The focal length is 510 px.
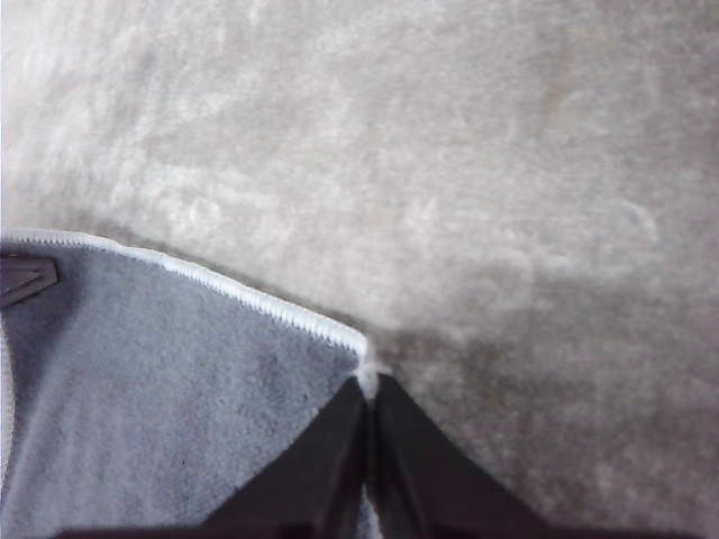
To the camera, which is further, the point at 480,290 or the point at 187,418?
the point at 187,418

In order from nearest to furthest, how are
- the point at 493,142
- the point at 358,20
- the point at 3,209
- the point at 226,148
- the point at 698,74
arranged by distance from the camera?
1. the point at 698,74
2. the point at 493,142
3. the point at 358,20
4. the point at 226,148
5. the point at 3,209

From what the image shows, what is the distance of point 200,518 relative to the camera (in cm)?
15.5

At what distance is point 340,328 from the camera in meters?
0.14

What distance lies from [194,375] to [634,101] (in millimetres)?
150

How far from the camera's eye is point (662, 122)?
0.10 metres

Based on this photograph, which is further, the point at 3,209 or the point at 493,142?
the point at 3,209

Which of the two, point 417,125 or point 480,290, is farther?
point 417,125

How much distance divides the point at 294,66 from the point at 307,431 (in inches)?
5.09

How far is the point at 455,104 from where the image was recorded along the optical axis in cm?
12.9

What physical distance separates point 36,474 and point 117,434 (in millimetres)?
71

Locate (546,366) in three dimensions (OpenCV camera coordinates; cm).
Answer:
(3.6, 2.0, 10.3)

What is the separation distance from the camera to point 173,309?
0.620 ft

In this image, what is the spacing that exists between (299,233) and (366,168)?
3.0 cm

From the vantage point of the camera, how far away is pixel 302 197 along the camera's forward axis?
0.16m

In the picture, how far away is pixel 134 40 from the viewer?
10.53 inches

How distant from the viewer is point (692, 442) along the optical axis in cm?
8.5

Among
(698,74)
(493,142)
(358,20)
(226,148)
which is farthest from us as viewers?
(226,148)

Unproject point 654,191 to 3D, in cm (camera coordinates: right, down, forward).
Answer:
(5.4, -1.4, 9.7)

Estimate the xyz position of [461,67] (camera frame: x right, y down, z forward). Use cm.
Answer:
(2.4, -5.1, 13.0)

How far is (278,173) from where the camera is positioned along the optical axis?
170mm

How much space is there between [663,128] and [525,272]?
0.04 metres

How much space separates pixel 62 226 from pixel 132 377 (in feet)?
0.43
